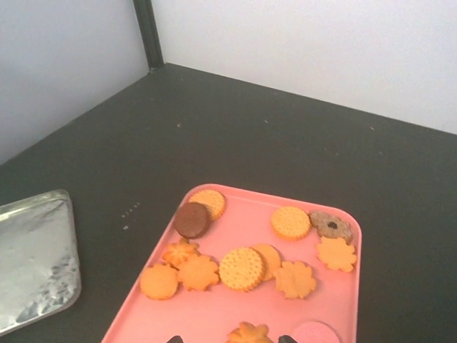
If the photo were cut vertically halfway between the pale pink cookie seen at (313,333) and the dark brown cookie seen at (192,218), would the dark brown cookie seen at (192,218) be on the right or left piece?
Left.
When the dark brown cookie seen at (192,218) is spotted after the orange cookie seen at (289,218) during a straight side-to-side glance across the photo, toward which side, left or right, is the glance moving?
Left.
